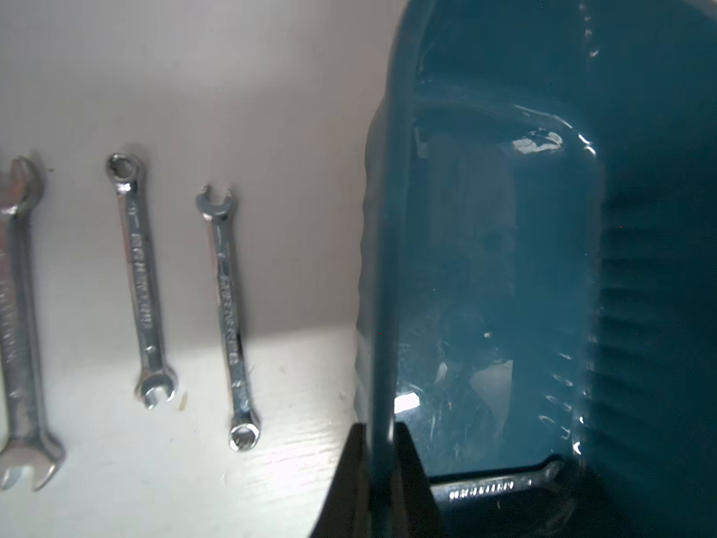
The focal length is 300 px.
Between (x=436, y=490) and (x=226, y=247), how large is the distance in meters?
0.149

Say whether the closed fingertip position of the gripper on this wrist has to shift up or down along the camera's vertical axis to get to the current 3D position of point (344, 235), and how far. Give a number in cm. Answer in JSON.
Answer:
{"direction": "up", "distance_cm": 6.4}

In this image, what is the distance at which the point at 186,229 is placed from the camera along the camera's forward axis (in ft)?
0.442

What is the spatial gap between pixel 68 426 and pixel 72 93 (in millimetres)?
124

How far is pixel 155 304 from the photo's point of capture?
0.135 m

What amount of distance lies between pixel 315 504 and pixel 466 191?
0.534ft

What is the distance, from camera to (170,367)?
0.137 m

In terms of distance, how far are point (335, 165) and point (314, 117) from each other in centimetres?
2.2

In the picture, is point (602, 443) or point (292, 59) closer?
point (292, 59)

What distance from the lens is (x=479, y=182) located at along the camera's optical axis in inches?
5.71

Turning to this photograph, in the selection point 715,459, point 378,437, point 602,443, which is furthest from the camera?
point 602,443

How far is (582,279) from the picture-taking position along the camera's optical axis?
0.159 meters

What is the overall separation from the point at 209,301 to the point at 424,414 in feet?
0.367

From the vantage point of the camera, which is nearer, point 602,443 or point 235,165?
point 235,165

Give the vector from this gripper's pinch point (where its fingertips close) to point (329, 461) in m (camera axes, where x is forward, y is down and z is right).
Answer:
(0.056, 0.040, -0.022)

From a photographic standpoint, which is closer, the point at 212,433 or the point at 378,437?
the point at 378,437

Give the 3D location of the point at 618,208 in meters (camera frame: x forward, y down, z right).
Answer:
(0.150, -0.030, 0.139)

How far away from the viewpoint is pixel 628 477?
146 mm

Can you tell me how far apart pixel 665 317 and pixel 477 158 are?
11.5 centimetres

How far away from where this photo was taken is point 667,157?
0.128m

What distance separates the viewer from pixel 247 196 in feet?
0.450

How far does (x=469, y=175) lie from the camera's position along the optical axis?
144 mm

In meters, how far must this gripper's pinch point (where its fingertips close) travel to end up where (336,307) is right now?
0.063

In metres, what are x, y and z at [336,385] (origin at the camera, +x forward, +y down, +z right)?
(0.150, 0.053, -0.010)

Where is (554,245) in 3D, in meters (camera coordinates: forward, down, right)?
(0.155, -0.012, 0.106)

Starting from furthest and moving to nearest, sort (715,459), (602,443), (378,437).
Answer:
(602,443) > (715,459) > (378,437)

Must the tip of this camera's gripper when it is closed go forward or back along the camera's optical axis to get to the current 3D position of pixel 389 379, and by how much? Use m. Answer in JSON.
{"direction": "back", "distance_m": 0.021}
